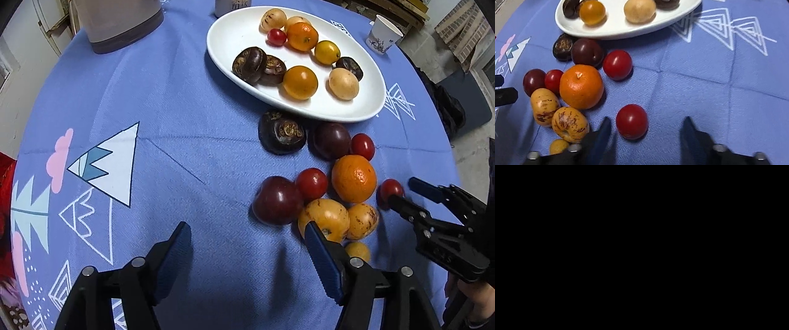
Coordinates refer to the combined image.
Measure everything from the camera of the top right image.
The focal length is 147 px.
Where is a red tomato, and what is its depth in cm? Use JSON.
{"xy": [632, 121], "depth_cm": 12.1}
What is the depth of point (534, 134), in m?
0.148
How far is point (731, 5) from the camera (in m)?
0.207
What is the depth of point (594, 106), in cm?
15.7
